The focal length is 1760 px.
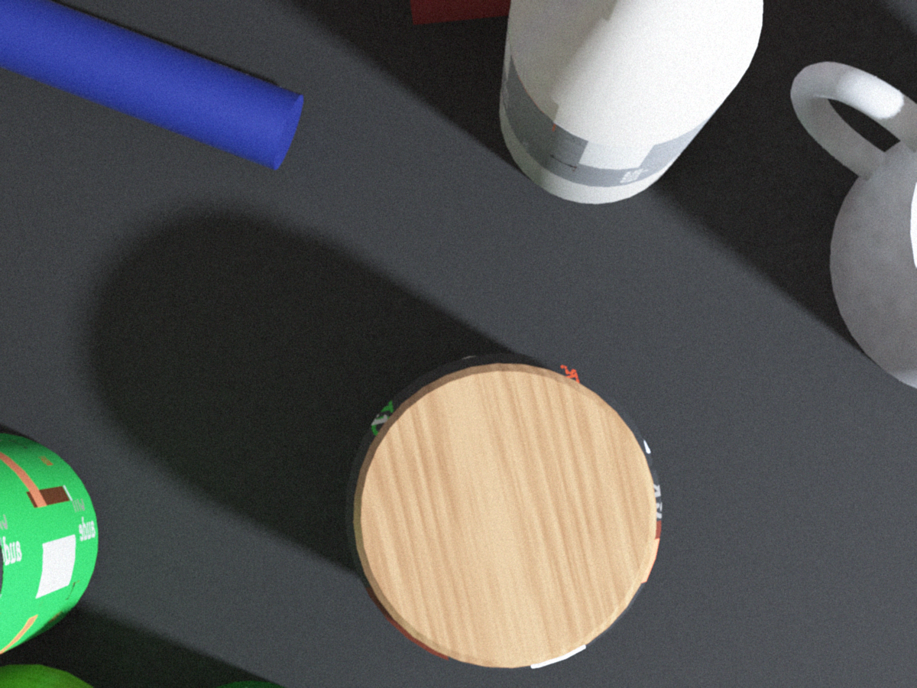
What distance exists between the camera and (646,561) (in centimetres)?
44.3

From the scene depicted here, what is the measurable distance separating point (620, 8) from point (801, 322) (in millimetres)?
212

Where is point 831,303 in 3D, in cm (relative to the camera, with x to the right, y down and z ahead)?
(11.7, -1.3, 55.5)

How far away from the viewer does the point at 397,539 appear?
0.443 m

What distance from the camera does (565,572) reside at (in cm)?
44.2

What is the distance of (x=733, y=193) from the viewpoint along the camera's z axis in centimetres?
55.6

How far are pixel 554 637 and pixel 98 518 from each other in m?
0.177

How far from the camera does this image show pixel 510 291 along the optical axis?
55.5cm

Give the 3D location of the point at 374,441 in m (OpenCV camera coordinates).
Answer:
(-0.021, 0.025, 0.445)

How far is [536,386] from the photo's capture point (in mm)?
444

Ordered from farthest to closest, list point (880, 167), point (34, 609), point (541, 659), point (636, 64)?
point (880, 167) > point (34, 609) > point (541, 659) > point (636, 64)

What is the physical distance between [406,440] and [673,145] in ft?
0.341

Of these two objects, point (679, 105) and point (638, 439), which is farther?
point (638, 439)

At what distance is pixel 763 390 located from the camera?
554 mm

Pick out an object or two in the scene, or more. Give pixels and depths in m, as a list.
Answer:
- jar [503,511]: 0.443 m

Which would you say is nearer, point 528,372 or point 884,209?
point 528,372

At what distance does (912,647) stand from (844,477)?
2.24 inches

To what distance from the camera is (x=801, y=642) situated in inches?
21.67
